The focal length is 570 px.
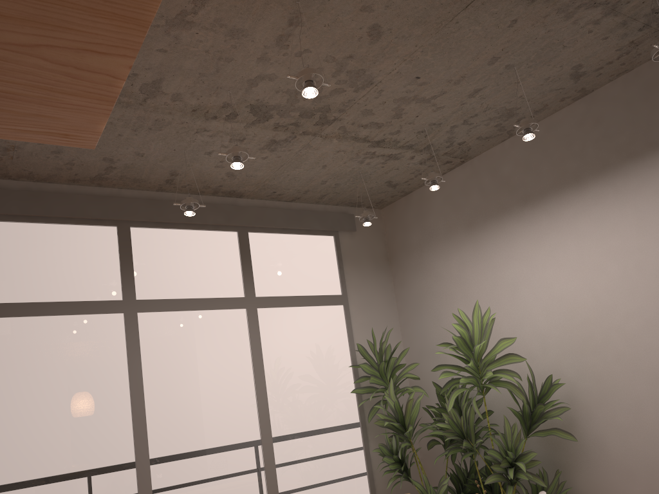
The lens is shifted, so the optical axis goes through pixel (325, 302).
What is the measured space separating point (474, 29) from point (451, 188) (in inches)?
84.0

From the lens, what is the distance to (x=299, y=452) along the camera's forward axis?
487cm

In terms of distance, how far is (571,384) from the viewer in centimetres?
416

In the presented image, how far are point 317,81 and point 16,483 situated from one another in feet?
10.5

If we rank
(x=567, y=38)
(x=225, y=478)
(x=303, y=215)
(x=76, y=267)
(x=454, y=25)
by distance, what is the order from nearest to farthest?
1. (x=454, y=25)
2. (x=567, y=38)
3. (x=76, y=267)
4. (x=225, y=478)
5. (x=303, y=215)

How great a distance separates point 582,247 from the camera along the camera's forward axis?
405cm

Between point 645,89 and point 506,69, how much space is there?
0.96 metres

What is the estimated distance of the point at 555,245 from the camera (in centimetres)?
424

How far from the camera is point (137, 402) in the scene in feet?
13.9

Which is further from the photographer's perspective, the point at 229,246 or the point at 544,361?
the point at 229,246

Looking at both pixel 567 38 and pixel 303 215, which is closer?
pixel 567 38

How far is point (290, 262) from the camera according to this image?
5.21 metres

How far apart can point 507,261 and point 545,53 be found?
1691mm

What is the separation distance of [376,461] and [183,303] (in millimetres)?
2290

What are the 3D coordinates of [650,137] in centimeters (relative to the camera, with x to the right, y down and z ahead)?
(209, -106, 364)

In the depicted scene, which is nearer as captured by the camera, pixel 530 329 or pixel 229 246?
pixel 530 329

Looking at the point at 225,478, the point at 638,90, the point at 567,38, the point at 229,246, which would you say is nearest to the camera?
the point at 567,38

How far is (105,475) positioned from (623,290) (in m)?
3.80

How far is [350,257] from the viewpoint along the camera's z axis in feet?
18.4

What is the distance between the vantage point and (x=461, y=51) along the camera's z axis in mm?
3245

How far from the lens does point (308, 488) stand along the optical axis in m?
4.85

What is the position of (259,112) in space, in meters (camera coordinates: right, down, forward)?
(-0.42, -1.21, 3.61)

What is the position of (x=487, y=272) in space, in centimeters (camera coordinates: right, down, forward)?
(137, -25, 479)
